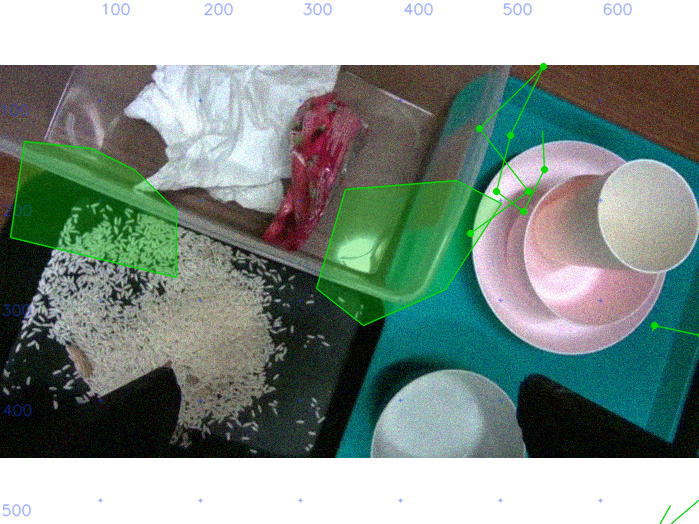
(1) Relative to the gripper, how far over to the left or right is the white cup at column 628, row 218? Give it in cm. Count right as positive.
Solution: 20.7
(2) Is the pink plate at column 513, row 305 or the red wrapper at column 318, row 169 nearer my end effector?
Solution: red wrapper
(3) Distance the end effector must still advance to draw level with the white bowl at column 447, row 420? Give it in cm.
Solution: 14.6
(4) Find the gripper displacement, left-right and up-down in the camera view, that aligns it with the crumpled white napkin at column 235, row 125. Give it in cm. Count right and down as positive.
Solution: [-8.5, -4.8]
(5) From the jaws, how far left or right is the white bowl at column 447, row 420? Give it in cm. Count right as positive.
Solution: 8.5
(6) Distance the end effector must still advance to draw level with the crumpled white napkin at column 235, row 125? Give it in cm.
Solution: 20.8
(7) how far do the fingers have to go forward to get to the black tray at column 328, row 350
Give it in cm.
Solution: 16.7
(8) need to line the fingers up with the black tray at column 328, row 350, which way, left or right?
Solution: left
